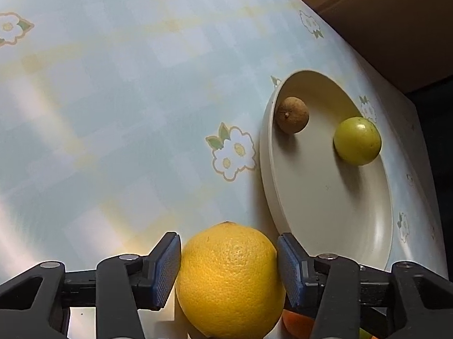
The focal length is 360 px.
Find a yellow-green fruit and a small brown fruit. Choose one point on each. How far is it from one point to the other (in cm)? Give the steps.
Yellow-green fruit: pixel (357, 140), depth ≈ 31.8 cm
Small brown fruit: pixel (290, 114), depth ≈ 26.6 cm
Gap across the image ≈ 7.5 cm
Depth gap = 31.8 − 26.6 = 5.2 cm
Straight-line distance = √(gap across the image² + depth gap²) = √(7.5² + 5.2²) = 9.1 cm
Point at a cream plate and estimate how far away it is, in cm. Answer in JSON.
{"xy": [333, 205], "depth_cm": 30.9}
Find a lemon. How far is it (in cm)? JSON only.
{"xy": [229, 291], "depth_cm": 14.1}
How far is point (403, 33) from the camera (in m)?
0.51
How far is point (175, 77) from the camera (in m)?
0.23
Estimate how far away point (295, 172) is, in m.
0.28
